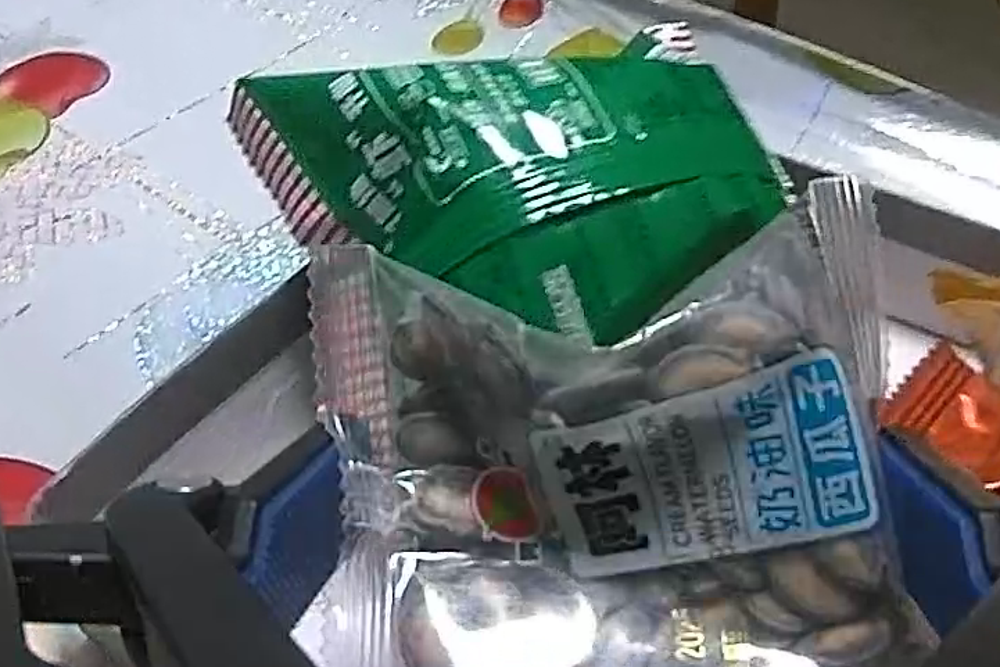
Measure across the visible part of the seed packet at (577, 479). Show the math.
Physical size ≈ 7.0 cm
Endpoints: (348, 510), (874, 440)
Size in pixels = sqrt((874 - 348)^2 + (510 - 440)^2) = 531 px
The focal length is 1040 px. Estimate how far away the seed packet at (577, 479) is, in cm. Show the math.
Depth = focal length * physical size / size in pixels = 1040 * 7.0 / 531 = 13.7 cm
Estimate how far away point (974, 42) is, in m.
2.191
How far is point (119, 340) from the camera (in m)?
0.254
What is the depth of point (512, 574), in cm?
13.0
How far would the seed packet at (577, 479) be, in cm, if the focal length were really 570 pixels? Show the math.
Depth = focal length * physical size / size in pixels = 570 * 7.0 / 531 = 7.5 cm
